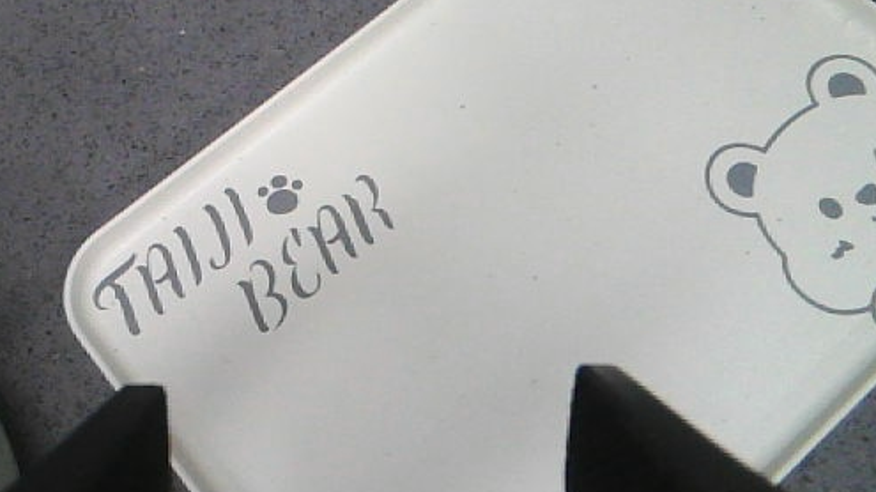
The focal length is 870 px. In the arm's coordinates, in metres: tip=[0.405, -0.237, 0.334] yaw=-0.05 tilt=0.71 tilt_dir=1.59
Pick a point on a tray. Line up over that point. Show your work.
Tray: pixel (609, 144)
Spot straight below the gripper: (387, 482)
Offset right in the image: about 0.104 m
Offset up in the image: about 0.150 m
Image right, in the arm's axes = (cos(yaw), sin(yaw)) = (cos(-0.05), sin(-0.05)) = (0.999, -0.050)
Image up, in the arm's axes = (-sin(yaw), cos(yaw)) = (0.050, 0.999)
Move = offset right * image right + offset up * image up = 0.104 * (0.999, -0.050) + 0.150 * (0.050, 0.999) = (0.111, 0.145) m
New position = tip + move = (0.405, -0.237) + (0.111, 0.145) = (0.516, -0.092) m
Length of the move = sqrt(0.111^2 + 0.145^2) = 0.183 m
Already lined up (within 0.02 m)? 0.183 >= 0.02, so no
